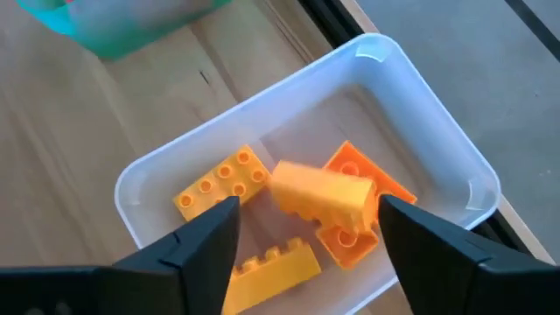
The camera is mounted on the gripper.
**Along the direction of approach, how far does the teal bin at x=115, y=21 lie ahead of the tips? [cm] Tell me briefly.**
Roughly 12.5 centimeters ahead of the tips.

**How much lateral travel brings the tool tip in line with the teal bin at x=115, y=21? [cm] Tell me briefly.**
Best guess: 13.2 centimeters to the left.

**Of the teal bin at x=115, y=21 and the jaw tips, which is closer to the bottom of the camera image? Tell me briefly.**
The jaw tips are nearer the bottom of the camera image than the teal bin at x=115, y=21.

